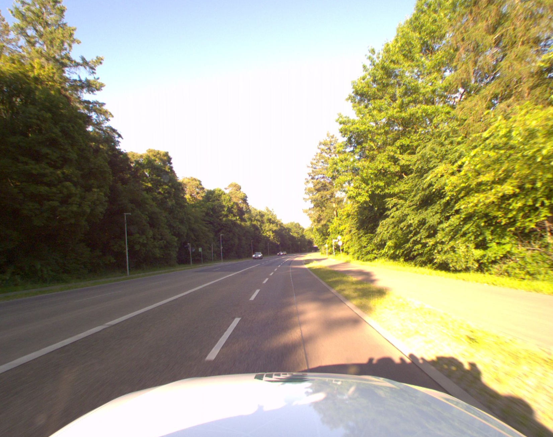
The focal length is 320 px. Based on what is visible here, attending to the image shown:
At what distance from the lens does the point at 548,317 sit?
6506 mm

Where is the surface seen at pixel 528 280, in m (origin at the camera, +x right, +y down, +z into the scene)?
(9.63, 2.38, 12.27)

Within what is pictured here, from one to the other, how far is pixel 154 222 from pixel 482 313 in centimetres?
3711

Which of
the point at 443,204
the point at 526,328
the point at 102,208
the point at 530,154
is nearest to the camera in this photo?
the point at 526,328

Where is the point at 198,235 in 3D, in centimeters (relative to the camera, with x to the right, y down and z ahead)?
(-1453, 327, 6040)

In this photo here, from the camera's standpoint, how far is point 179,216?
46.6 m

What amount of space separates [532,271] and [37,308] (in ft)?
56.3

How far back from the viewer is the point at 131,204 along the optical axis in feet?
105

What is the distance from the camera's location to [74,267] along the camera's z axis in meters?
23.8

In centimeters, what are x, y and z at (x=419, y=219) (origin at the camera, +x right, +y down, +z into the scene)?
(855, 12, 1946)

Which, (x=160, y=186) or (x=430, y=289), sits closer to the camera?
(x=430, y=289)

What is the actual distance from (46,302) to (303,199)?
61350 mm

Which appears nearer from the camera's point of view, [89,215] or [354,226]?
[89,215]

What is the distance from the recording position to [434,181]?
17.2 metres

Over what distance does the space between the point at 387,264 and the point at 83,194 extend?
938 inches

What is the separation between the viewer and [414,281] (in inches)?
567

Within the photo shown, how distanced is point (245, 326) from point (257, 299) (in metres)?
3.83

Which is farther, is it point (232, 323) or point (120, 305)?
point (120, 305)

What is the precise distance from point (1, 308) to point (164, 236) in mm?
29246

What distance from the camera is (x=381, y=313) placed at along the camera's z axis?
7820 millimetres

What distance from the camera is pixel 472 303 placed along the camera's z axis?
329 inches

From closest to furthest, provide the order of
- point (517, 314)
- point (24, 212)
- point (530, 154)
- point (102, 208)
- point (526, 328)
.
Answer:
point (526, 328), point (517, 314), point (530, 154), point (24, 212), point (102, 208)

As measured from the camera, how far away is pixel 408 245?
2099cm
